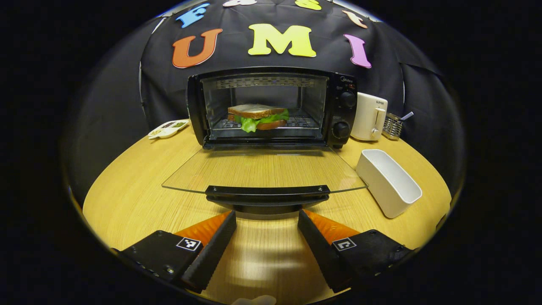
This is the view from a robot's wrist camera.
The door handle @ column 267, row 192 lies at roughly 128 mm from the camera.
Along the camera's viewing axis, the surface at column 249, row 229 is 134 mm out.
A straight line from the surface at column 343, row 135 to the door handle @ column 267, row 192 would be 206 mm long.
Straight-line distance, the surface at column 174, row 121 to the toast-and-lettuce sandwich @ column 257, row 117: 450 mm.
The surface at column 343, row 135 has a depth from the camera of 240 mm.
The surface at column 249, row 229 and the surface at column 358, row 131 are 363 mm apart.
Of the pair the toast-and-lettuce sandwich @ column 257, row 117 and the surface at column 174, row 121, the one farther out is the surface at column 174, row 121.
